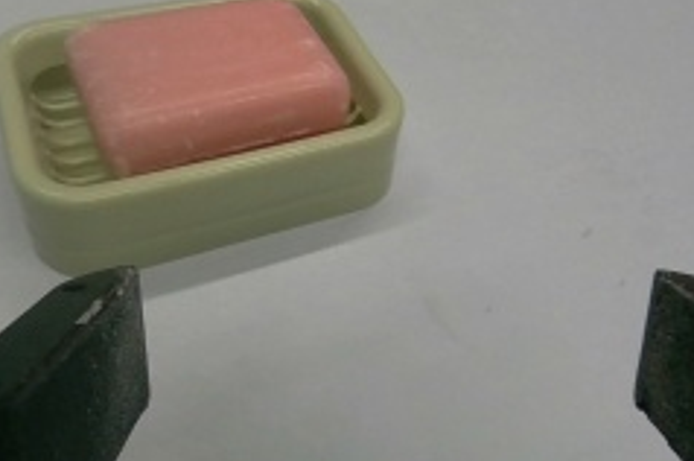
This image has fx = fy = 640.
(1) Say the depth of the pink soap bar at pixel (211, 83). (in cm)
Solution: I'd say 18.2cm.
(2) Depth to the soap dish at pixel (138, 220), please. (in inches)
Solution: The camera is 7.1in from the soap dish at pixel (138, 220).
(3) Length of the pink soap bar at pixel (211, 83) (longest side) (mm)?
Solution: Around 73mm, longest side.
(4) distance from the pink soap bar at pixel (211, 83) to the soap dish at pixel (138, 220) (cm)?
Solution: roughly 4.5cm
